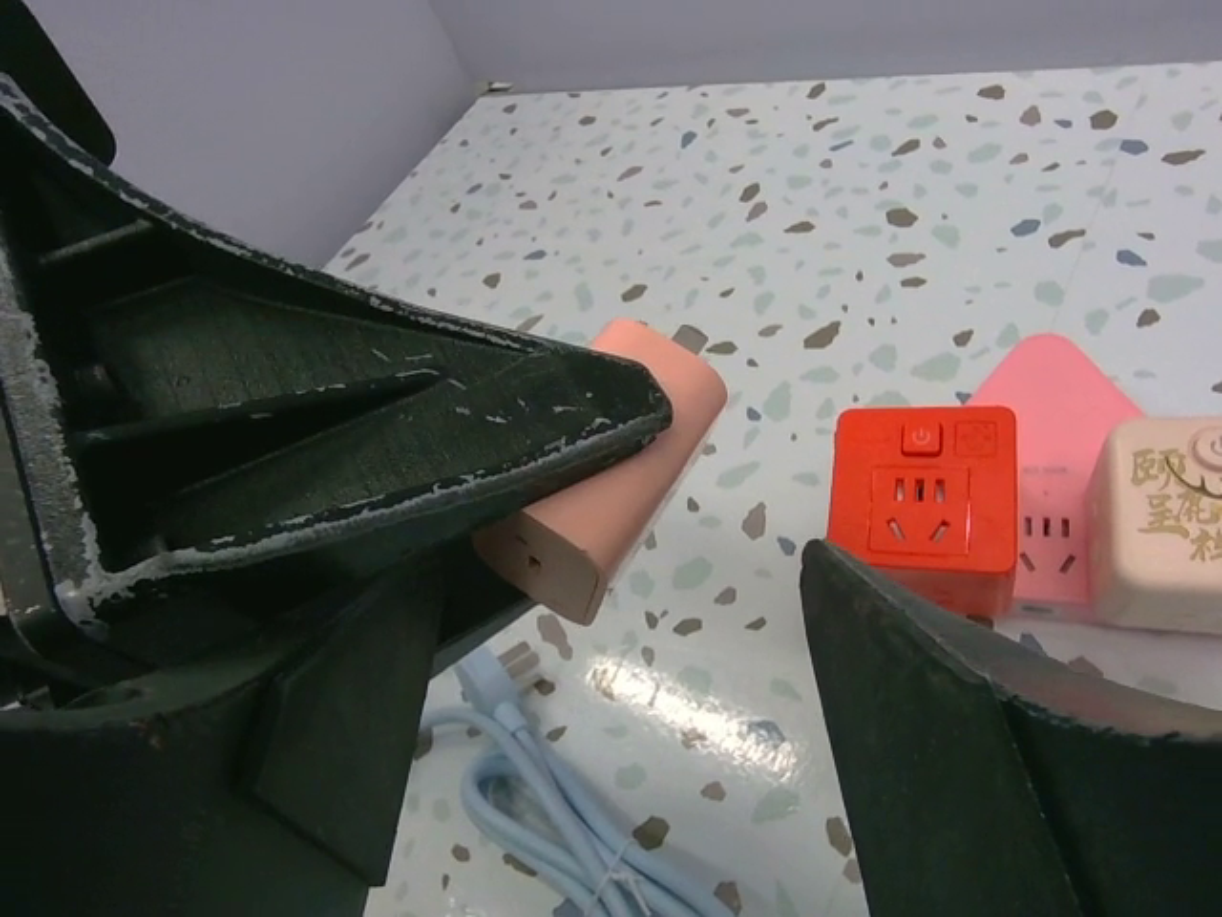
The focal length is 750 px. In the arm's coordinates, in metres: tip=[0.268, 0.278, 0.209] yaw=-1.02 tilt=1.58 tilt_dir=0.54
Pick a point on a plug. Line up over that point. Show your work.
Plug: pixel (562, 549)
Going straight down, the gripper lands at: (618, 560)
Error right in the image ~ 0.002 m
Error up in the image ~ -0.018 m
Image right, in the arm's axes = (cos(yaw), sin(yaw)) = (cos(-1.02), sin(-1.02)) = (0.523, -0.852)
Image up, in the arm's axes = (-sin(yaw), cos(yaw)) = (0.852, 0.523)
Move = error right * image right + error up * image up = 0.002 * (0.523, -0.852) + (-0.018) * (0.852, 0.523) = (-0.014, -0.011) m
Target = tip + move = (0.268, 0.278) + (-0.014, -0.011) = (0.254, 0.267) m
Distance to move = sqrt((-0.014)**2 + (-0.011)**2) = 0.018 m
Lined up before the move (within 0.02 m)? 0.018 < 0.02, so yes
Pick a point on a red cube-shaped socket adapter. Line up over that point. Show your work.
Red cube-shaped socket adapter: pixel (923, 476)
Going straight down, the gripper lands at: (618, 560)
Error right in the image ~ 0.070 m
Error up in the image ~ 0.077 m
Image right, in the arm's axes = (cos(yaw), sin(yaw)) = (cos(-1.02), sin(-1.02)) = (0.523, -0.852)
Image up, in the arm's axes = (-sin(yaw), cos(yaw)) = (0.852, 0.523)
Move = error right * image right + error up * image up = 0.070 * (0.523, -0.852) + 0.077 * (0.852, 0.523) = (0.102, -0.019) m
Target = tip + move = (0.268, 0.278) + (0.102, -0.019) = (0.370, 0.259) m
Distance to move = sqrt(0.102**2 + (-0.019)**2) = 0.104 m
Lined up before the move (within 0.02 m)? 0.104 >= 0.02, so no
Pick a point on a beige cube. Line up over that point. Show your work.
Beige cube: pixel (1156, 486)
Going straight down, the gripper lands at: (618, 560)
Error right in the image ~ 0.132 m
Error up in the image ~ 0.057 m
Image right, in the arm's axes = (cos(yaw), sin(yaw)) = (cos(-1.02), sin(-1.02)) = (0.523, -0.852)
Image up, in the arm's axes = (-sin(yaw), cos(yaw)) = (0.852, 0.523)
Move = error right * image right + error up * image up = 0.132 * (0.523, -0.852) + 0.057 * (0.852, 0.523) = (0.118, -0.083) m
Target = tip + move = (0.268, 0.278) + (0.118, -0.083) = (0.386, 0.195) m
Distance to move = sqrt(0.118**2 + (-0.083)**2) = 0.144 m
Lined up before the move (within 0.02 m)? 0.144 >= 0.02, so no
